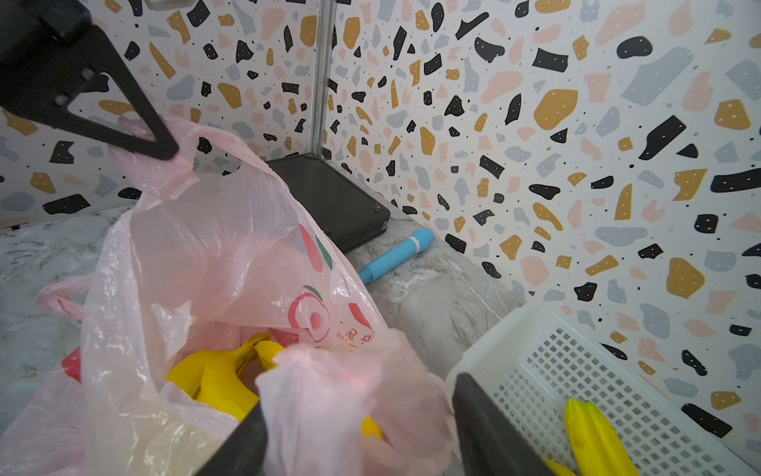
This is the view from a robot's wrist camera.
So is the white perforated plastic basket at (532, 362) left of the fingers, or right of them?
right
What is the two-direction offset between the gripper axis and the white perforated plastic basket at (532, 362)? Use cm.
right 25.2, then down 27.4
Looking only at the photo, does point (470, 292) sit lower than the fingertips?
no
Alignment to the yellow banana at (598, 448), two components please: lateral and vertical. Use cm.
right 27.6, then down 27.9
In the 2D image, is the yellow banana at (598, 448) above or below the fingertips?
below
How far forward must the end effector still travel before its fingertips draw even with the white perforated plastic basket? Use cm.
23.9
